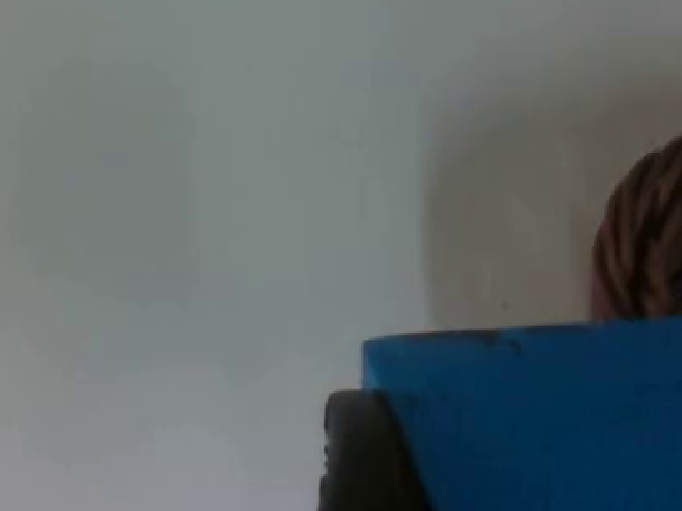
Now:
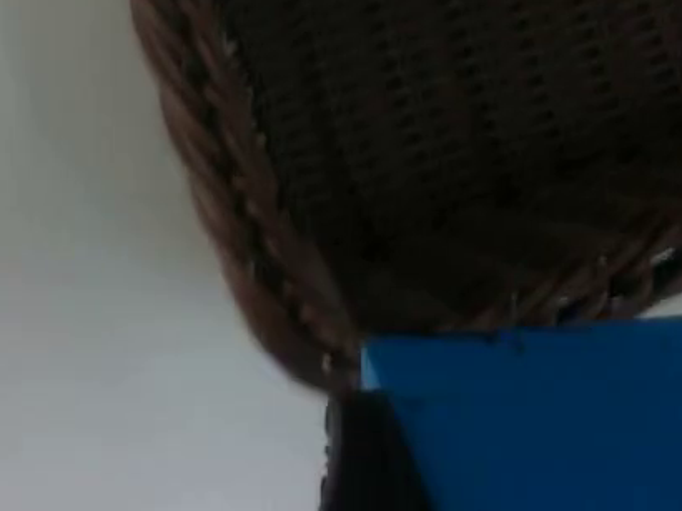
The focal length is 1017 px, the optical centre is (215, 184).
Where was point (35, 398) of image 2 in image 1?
out of view
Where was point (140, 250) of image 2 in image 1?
out of view
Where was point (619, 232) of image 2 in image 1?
out of view
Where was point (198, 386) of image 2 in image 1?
out of view
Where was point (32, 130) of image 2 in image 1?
out of view
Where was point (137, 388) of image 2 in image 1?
out of view
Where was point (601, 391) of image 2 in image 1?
on the gripper
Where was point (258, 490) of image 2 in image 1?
out of view
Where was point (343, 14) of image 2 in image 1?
out of view
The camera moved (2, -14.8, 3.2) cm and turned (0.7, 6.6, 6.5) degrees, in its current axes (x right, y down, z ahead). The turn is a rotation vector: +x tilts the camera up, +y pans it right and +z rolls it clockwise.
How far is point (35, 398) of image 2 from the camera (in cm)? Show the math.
Same point in image 1: out of view, so can't triangulate
Depth ≈ 26.9 cm
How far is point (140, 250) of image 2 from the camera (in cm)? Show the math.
Same point in image 1: out of view, so can't triangulate
Depth ≈ 28.2 cm
